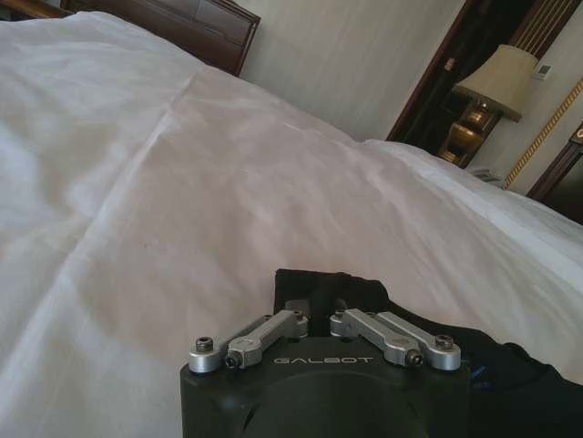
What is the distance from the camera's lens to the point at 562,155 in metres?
1.784

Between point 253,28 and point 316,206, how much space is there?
7.843ft

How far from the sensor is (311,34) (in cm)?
292.1

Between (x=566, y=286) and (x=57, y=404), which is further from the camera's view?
(x=566, y=286)

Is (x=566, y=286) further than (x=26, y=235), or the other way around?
(x=566, y=286)

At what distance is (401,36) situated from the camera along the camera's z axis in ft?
10.031

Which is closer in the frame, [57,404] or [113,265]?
[57,404]

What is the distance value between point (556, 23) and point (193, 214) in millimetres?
2717

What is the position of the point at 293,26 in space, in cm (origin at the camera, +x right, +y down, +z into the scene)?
(0.0, -158.6, 286.9)

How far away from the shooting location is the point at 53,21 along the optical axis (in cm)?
71.6

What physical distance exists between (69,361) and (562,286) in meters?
0.790

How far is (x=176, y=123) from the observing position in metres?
0.443

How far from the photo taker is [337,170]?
0.646 meters

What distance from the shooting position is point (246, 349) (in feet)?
0.411

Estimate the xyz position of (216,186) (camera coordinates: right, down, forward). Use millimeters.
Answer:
(-74, -36, 346)

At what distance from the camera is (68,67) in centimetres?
48.0

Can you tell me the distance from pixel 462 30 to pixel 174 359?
11.770 ft

